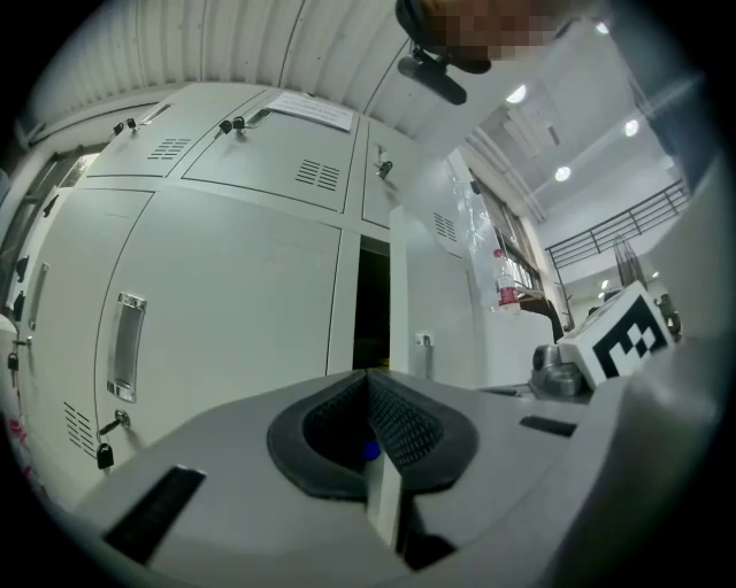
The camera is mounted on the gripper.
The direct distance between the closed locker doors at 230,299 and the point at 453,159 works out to 2928 millimetres.
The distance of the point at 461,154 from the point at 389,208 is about 4284 millimetres.
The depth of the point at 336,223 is 240 millimetres.
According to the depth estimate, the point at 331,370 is 180 millimetres from the camera.
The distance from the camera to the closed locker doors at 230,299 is 155 millimetres.
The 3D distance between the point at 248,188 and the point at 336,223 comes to 137 millimetres.
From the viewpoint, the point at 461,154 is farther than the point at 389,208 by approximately 2595 millimetres.
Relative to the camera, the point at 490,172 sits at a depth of 3166 millimetres.
